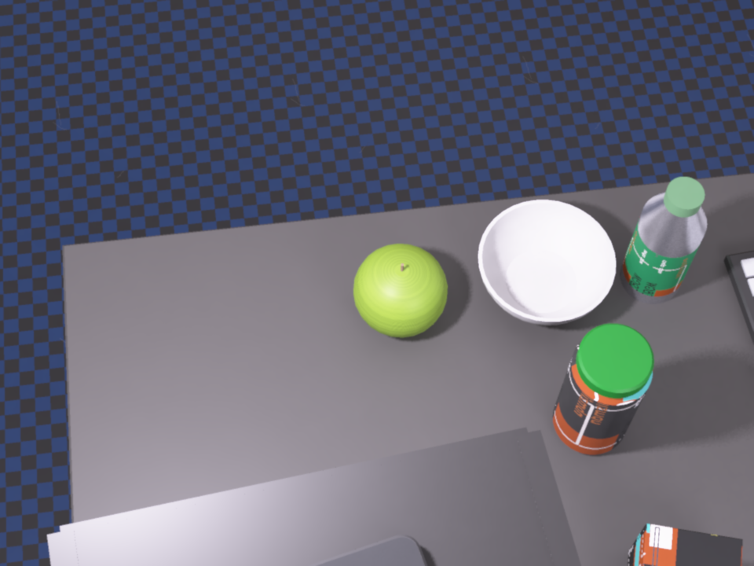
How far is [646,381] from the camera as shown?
3.431ft

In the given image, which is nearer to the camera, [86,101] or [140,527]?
[140,527]

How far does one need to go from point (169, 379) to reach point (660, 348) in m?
0.422

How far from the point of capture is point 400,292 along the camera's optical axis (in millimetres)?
1143

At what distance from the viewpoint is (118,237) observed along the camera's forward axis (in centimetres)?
218.9

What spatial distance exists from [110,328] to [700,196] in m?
0.507

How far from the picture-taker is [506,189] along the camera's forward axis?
2.242 meters

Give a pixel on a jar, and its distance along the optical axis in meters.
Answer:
[603,388], 1.039 meters

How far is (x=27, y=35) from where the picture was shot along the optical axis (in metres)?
2.361

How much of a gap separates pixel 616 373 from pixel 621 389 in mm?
14

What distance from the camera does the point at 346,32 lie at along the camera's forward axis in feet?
7.798

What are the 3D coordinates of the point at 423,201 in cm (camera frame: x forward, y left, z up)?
(222.9, -7.5, 13.0)

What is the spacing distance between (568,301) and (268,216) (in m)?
1.059

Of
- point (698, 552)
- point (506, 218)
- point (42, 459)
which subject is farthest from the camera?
point (42, 459)

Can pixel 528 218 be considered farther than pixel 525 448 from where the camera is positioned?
Yes

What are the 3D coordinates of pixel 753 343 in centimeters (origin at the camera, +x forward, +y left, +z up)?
(120.2, -32.5, -5.2)

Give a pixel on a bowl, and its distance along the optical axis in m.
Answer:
(547, 262), 1.233 m

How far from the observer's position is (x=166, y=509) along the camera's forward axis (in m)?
0.771

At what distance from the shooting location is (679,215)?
1107 mm
